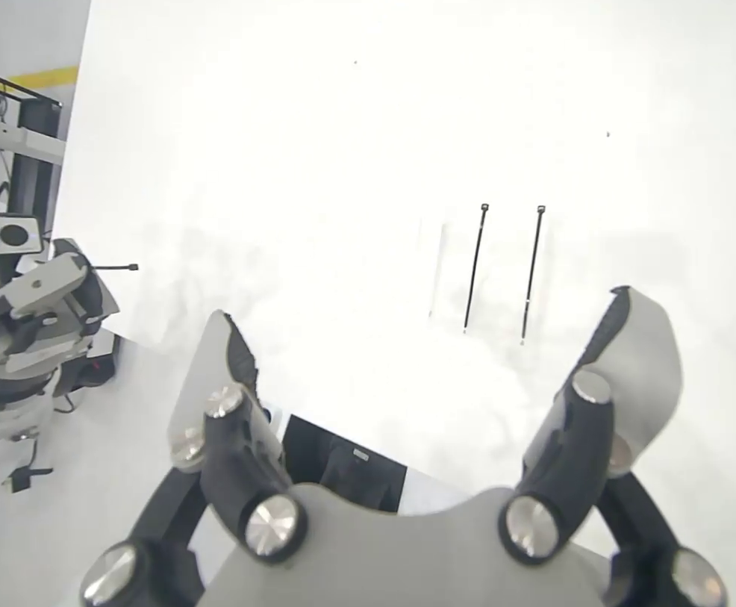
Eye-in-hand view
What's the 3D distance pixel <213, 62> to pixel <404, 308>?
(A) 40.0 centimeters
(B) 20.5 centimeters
A
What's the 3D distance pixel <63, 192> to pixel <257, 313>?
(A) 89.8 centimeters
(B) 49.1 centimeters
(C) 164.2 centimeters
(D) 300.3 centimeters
B
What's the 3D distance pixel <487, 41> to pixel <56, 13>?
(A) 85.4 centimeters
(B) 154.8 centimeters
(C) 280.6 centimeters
C
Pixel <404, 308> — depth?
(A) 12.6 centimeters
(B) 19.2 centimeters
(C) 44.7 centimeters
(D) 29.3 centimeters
D
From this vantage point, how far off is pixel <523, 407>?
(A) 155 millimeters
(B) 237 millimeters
B
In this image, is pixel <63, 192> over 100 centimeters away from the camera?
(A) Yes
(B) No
B
